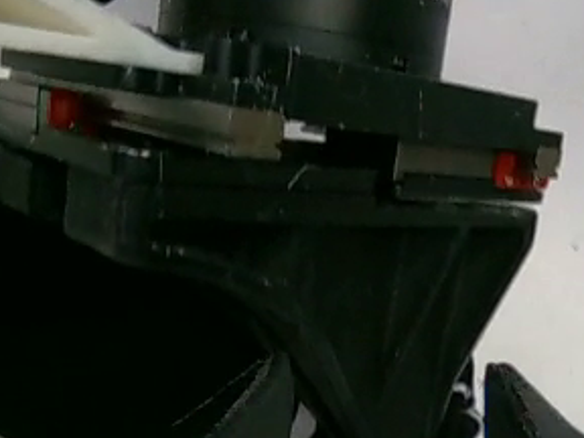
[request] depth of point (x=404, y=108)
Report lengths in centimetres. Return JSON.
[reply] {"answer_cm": 13.5}
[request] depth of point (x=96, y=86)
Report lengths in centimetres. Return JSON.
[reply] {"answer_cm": 13.1}
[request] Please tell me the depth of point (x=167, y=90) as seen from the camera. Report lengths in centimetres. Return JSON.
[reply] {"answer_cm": 12.1}
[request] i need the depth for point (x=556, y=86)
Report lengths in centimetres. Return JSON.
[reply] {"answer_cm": 34.7}
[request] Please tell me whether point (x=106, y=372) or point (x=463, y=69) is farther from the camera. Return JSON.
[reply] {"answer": "point (x=463, y=69)"}
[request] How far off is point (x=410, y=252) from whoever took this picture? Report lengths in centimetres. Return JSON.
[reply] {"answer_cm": 16.0}
